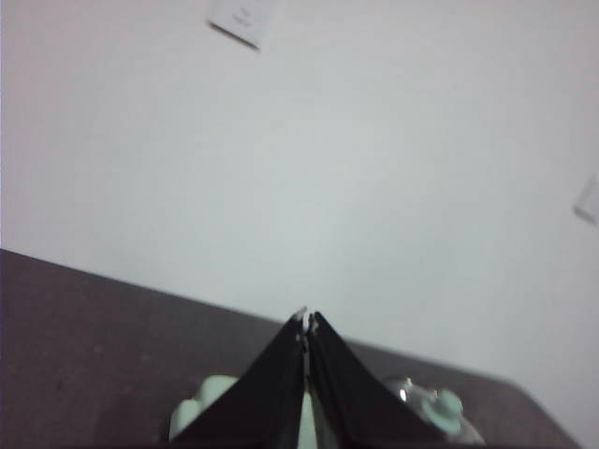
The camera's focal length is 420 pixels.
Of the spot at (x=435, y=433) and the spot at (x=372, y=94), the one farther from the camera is the spot at (x=372, y=94).
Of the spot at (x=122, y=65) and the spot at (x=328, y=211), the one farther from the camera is the spot at (x=328, y=211).
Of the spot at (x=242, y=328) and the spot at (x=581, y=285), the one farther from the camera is the spot at (x=581, y=285).
